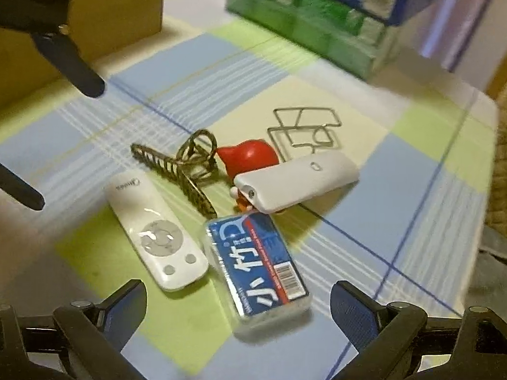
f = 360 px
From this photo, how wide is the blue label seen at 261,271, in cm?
4.7
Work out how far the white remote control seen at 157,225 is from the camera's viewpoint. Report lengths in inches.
10.7
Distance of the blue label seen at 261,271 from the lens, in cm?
24.1
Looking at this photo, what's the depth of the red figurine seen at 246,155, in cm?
29.7
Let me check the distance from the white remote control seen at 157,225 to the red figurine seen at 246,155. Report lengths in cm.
9.2
